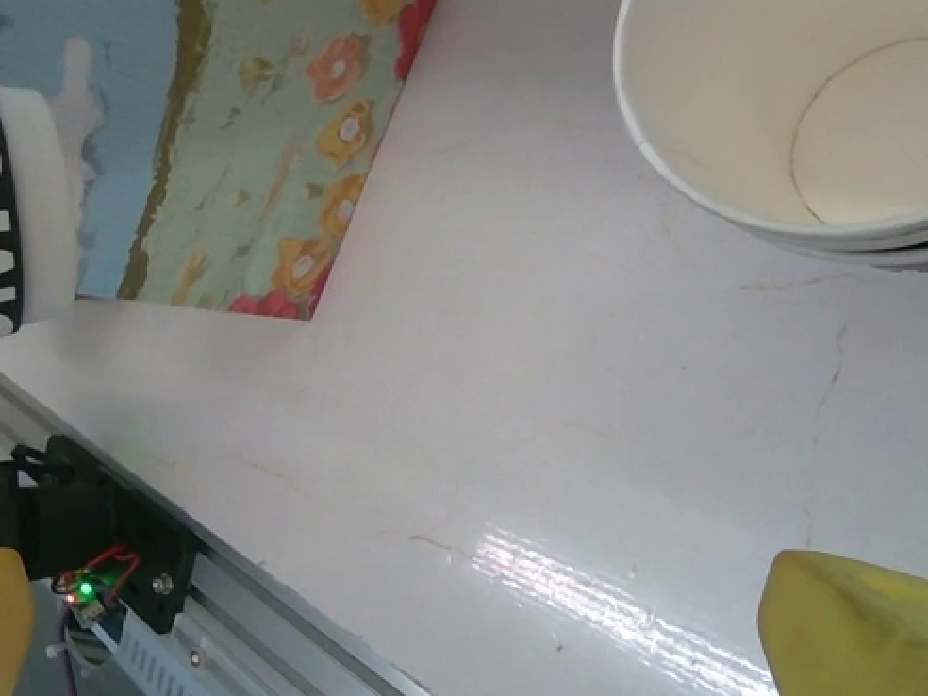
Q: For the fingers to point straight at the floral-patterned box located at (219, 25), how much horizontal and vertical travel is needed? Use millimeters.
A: 71 mm left, 45 mm up
